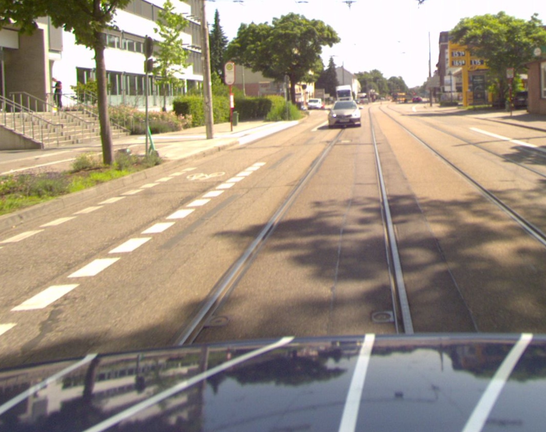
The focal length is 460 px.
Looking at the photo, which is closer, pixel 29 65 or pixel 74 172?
pixel 74 172

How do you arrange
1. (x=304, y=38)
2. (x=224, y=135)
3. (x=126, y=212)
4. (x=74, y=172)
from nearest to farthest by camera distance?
(x=126, y=212), (x=74, y=172), (x=224, y=135), (x=304, y=38)

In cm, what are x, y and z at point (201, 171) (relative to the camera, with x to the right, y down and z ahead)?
(-171, -118, 1263)

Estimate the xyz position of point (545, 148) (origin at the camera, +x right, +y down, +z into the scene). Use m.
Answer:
(7.98, -1.77, 12.26)

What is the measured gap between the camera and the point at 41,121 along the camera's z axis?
68.7 ft

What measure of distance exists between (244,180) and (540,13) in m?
37.0

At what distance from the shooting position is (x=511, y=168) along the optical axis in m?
9.33

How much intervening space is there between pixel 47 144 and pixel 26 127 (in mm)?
1512

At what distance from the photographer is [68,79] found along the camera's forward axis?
99.3 feet

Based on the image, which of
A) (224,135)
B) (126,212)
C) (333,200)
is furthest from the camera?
(224,135)

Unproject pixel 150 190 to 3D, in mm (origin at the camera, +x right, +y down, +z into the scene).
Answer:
(-2411, -595, 10548)

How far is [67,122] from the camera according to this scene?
72.1 ft

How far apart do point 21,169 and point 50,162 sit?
1545mm

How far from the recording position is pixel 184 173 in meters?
12.9

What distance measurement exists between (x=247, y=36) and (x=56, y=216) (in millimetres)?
35448

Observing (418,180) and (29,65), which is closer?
(418,180)

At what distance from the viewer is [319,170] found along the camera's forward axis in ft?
36.1

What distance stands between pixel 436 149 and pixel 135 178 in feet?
27.1

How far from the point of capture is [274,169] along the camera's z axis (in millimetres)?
11734

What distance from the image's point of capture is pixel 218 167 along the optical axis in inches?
517

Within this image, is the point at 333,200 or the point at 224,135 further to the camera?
the point at 224,135

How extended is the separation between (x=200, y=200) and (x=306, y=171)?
2.96 meters

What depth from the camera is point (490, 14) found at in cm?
3422
